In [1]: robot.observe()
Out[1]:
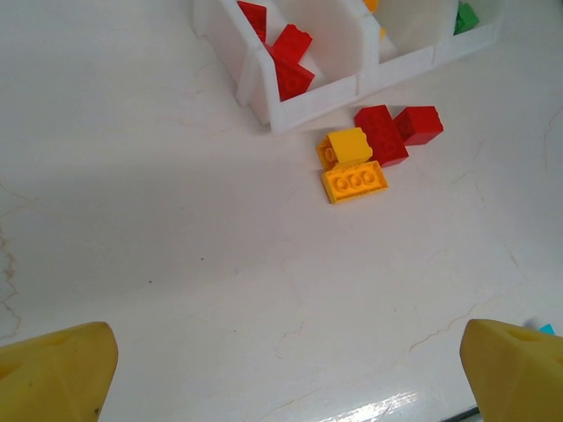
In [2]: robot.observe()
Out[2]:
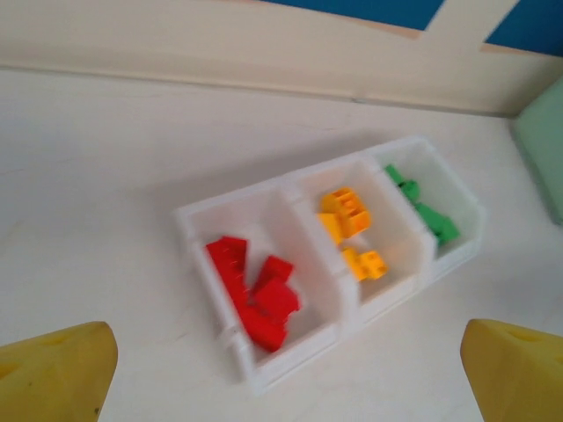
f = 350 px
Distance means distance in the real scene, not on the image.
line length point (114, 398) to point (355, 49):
558mm.
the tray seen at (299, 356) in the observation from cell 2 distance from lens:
326mm.
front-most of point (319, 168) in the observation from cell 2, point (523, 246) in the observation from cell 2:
Point (319, 168) in the observation from cell 2.
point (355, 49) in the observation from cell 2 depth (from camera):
550mm.
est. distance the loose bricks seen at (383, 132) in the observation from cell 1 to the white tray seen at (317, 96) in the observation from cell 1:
85mm.
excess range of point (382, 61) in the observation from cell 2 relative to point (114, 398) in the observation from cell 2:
277mm.
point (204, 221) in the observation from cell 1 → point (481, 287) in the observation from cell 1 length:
291mm.
